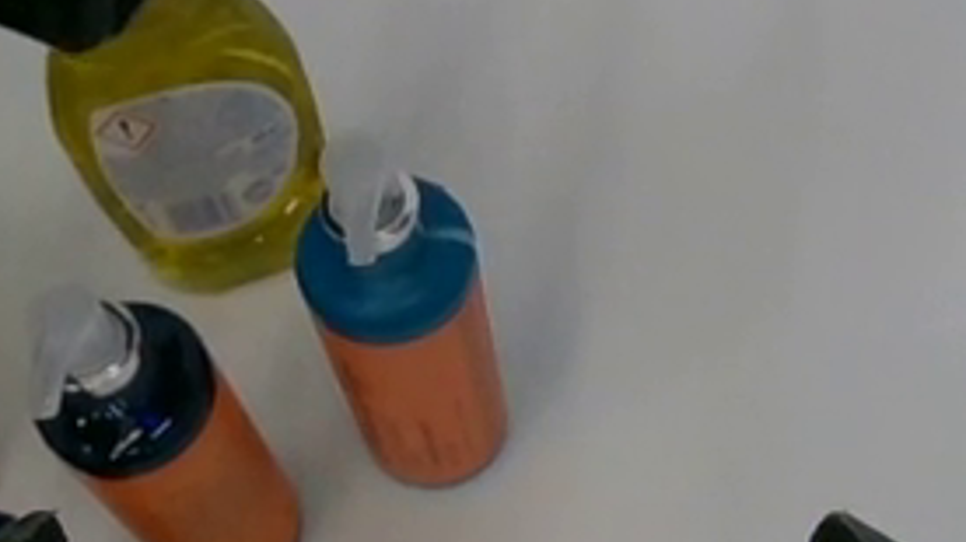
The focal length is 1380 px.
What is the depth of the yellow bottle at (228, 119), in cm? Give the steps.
Physical span ~ 9.2 cm
Edges: (104, 204), (304, 69)
Span in pixels = sqrt((304 - 104)**2 + (204 - 69)**2) = 241 px
Depth = focal length * physical span / span in pixels = 1380 * 9.2 / 241 = 52.7 cm
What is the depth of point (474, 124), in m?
0.597
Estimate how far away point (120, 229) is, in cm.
54.2
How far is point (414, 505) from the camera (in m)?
0.520
